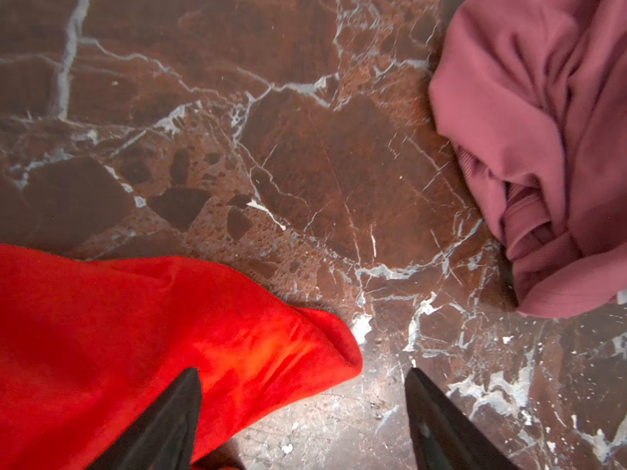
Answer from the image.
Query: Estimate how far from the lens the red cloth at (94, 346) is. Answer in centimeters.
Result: Approximately 12 cm.
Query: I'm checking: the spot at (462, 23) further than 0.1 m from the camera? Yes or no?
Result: Yes
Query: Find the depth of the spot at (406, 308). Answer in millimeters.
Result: It's 181 mm away.
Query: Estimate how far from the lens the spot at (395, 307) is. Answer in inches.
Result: 7 in.
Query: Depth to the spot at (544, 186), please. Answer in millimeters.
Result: Maybe 164 mm.
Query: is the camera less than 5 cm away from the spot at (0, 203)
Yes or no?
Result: No
